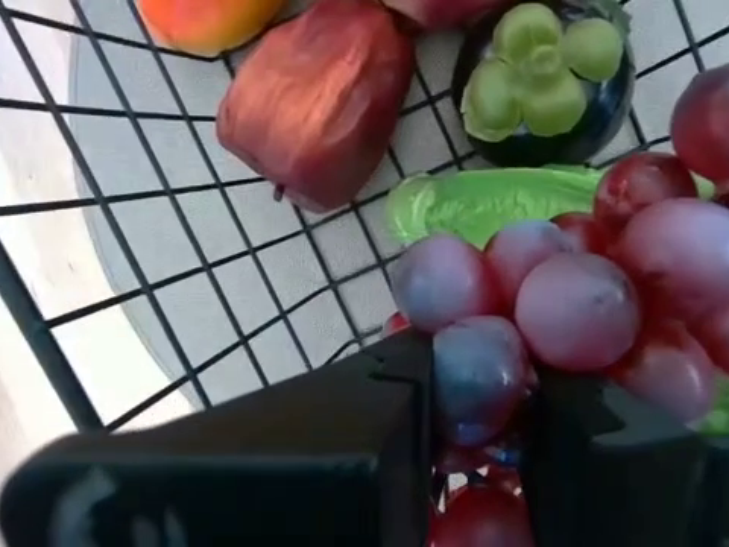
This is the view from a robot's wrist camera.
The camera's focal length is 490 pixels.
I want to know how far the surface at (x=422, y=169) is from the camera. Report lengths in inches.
8.6 in
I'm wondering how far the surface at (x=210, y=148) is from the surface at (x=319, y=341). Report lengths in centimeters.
10.4 cm
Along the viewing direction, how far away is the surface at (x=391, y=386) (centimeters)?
5.8 cm
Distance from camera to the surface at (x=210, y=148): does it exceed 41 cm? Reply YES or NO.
NO
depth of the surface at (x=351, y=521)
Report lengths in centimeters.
3.2 cm
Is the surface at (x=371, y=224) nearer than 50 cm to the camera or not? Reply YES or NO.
YES
